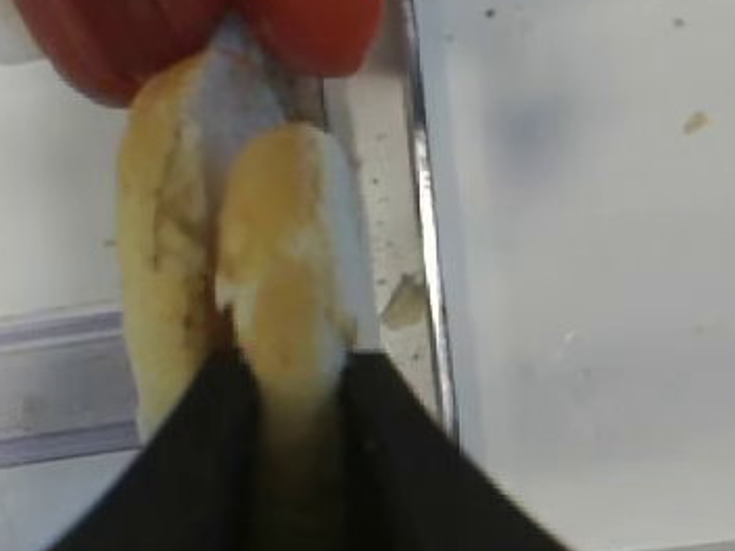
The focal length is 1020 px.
Operator: how much further back is the point at column 42, row 21 compared to the point at column 418, row 439
Answer in a sentence.
Robot: The depth offset of the point at column 42, row 21 relative to the point at column 418, row 439 is 74 mm.
Operator: Next, the distance between the point at column 418, row 439 and the point at column 527, row 113. Answer in a sentence.
Robot: The actual distance between the point at column 418, row 439 and the point at column 527, row 113 is close to 153 mm.
Operator: distance between the point at column 42, row 21 and the point at column 412, row 86? Answer in a sentence.
Robot: The estimated distance from the point at column 412, row 86 to the point at column 42, row 21 is 91 mm.
